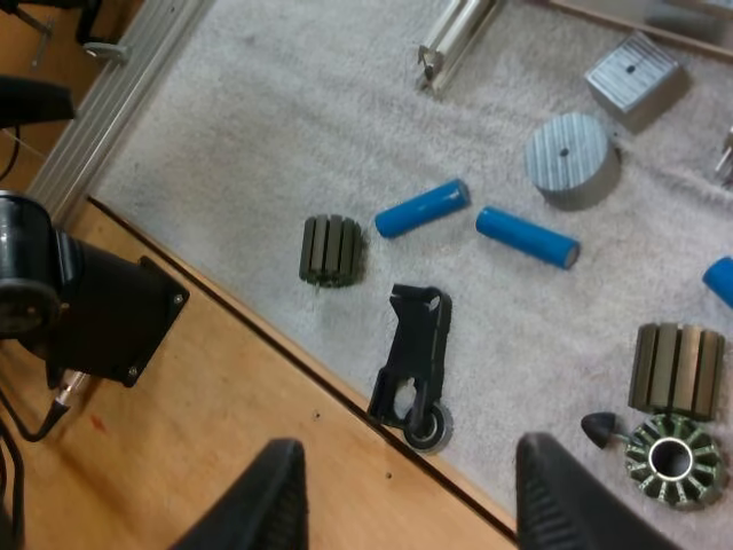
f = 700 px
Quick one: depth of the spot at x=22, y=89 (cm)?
33.2 cm
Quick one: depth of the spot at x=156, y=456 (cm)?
54.2 cm
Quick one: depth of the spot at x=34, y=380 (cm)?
65.5 cm
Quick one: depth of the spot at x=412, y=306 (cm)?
44.8 cm
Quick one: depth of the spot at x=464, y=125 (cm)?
48.8 cm
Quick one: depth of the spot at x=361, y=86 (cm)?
55.4 cm
